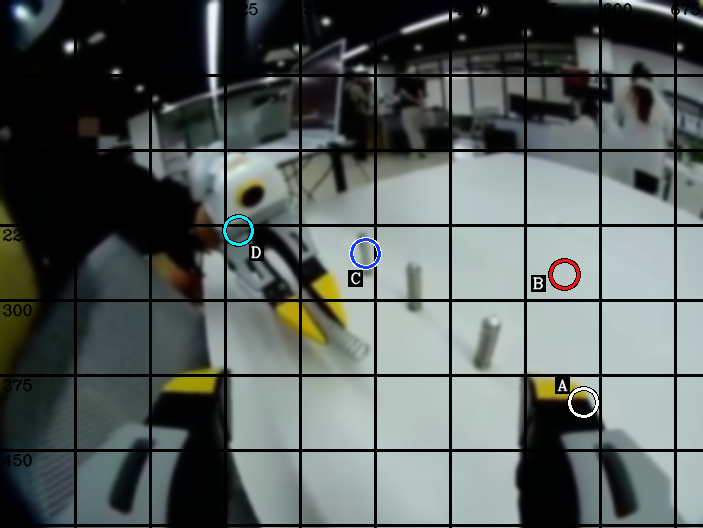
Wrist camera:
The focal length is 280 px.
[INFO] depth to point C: 359 mm.
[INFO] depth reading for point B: 293 mm.
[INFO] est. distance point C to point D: 173 mm.
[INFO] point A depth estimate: 81 mm.
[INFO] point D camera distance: 238 mm.
